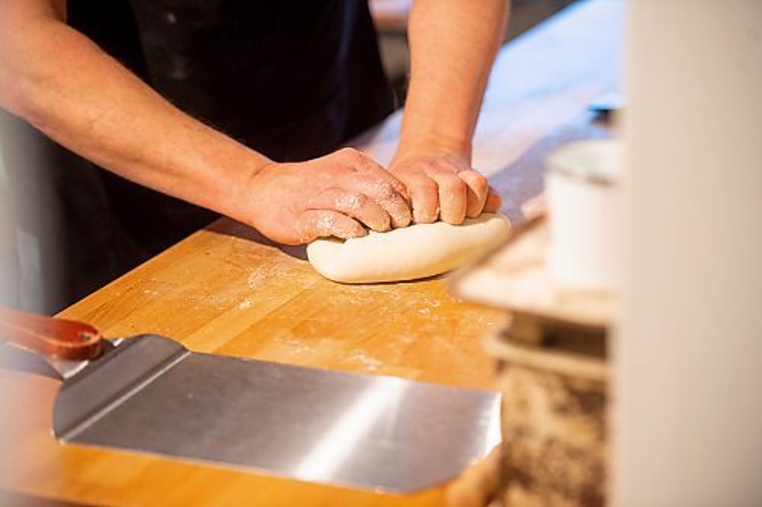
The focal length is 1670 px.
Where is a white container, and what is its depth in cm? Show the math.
Pixel: (585, 215)
Edge pixels: (585, 140), (585, 290)
Apparent span = 290 − 140 = 150 px
Physical span ≈ 11.2 cm
Distance from the camera = focal length × physical span ÷ apparent span = 1670 × 11.2 ÷ 150 = 124.7 cm
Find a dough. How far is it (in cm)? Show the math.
Pixel: (407, 250)
Edge pixels: (313, 265), (508, 232)
Apparent span = √((508 − 313)² + (265 − 232)²) = 198 px
Physical span ≈ 22.2 cm
Distance from the camera = focal length × physical span ÷ apparent span = 1670 × 22.2 ÷ 198 = 187.2 cm
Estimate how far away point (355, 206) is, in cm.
188.4
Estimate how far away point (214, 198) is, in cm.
198.9
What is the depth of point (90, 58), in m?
1.975
